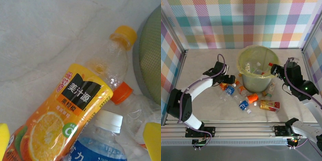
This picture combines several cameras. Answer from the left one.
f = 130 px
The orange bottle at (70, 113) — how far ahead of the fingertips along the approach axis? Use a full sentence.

Along where the gripper points, the separation between its tips and the orange bottle at (70, 113) is 3.6 cm.

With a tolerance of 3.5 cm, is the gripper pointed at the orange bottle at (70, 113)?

yes

